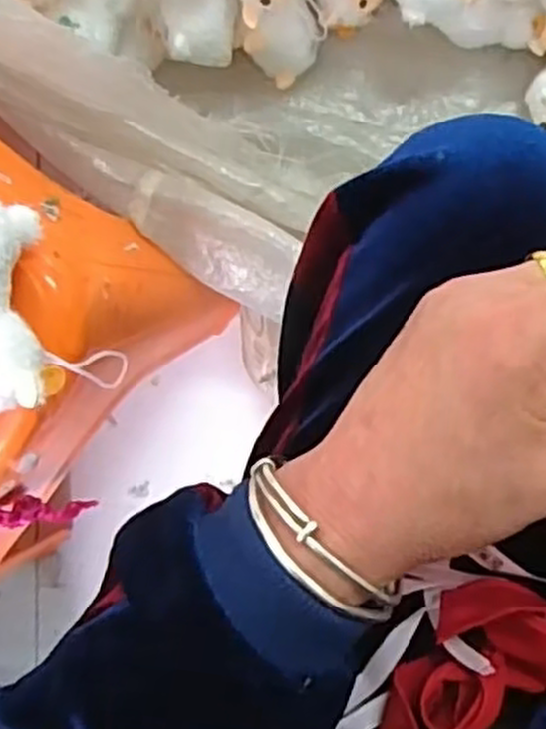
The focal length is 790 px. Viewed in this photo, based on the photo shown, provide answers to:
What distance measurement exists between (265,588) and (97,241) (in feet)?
1.08

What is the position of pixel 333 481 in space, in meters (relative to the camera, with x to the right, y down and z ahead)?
(0.020, 0.038, 0.256)

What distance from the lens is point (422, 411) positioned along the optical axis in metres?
0.24

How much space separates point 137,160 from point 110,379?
20.1 cm

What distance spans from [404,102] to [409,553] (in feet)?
1.89

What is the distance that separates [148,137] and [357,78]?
0.24 meters

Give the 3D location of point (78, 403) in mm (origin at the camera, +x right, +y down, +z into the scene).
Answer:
(-120, 24, 500)

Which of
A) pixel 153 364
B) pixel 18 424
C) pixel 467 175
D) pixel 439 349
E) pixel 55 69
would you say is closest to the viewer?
pixel 439 349

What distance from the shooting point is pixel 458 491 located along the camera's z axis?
0.782ft

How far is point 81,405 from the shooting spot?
19.96 inches

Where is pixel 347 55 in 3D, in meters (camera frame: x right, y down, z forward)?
(0.069, -0.289, 0.725)

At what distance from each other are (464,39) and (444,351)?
530 millimetres

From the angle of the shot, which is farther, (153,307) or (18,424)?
(153,307)

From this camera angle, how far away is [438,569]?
1.059ft

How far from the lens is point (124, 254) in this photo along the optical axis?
543 mm

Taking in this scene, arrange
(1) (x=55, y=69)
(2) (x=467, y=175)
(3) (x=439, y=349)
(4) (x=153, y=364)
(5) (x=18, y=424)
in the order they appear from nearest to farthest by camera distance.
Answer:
(3) (x=439, y=349) < (2) (x=467, y=175) < (5) (x=18, y=424) < (1) (x=55, y=69) < (4) (x=153, y=364)

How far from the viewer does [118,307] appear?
1.648ft

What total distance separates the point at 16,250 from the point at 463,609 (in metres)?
0.29

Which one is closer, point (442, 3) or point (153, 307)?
point (153, 307)

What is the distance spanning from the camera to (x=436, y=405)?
0.23 metres

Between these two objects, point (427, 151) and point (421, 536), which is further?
point (427, 151)

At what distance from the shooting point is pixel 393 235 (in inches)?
12.29

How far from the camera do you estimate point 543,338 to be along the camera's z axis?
0.745 ft
